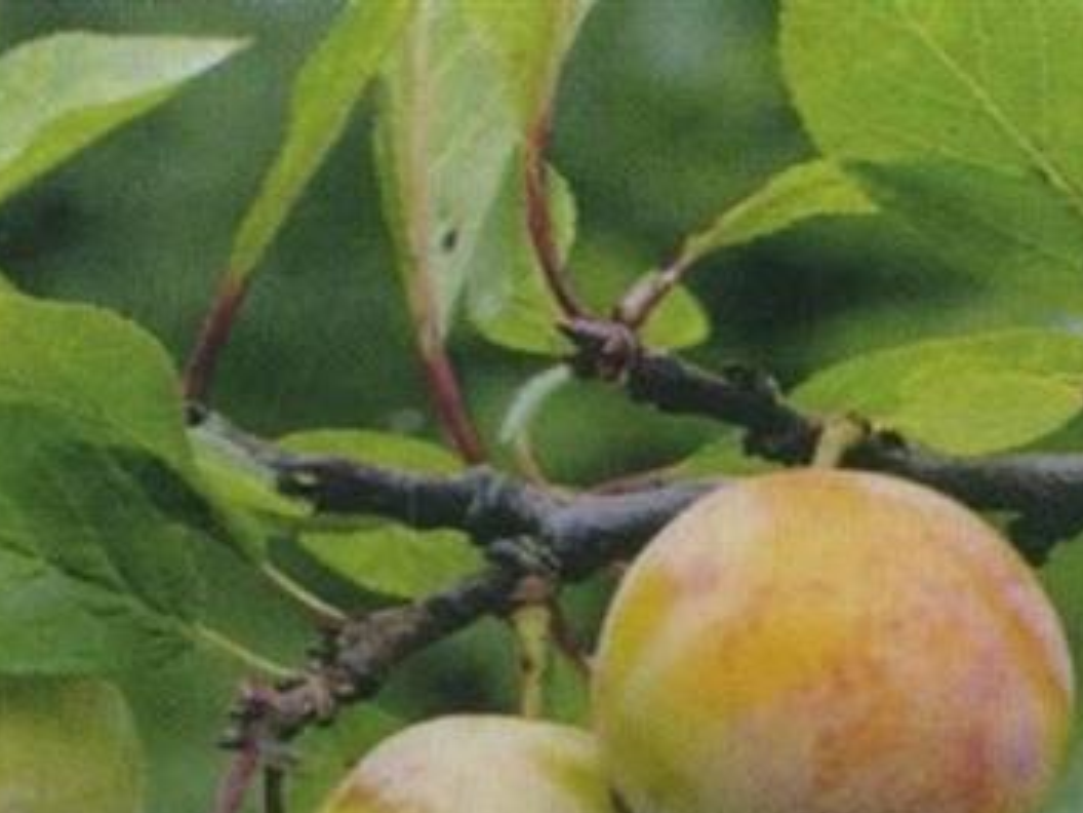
Q1. will need to grip the small twig at (370, 654), how wide is it
(in mm)
A1. 6 mm

Q2. wondering how long the small twig at (370, 654) is
(in mm)
A2. 32 mm

Q3. Between the small twig at (370, 654) and the green leaf at (7, 540), what's the distance, in mm?
A3. 36 mm

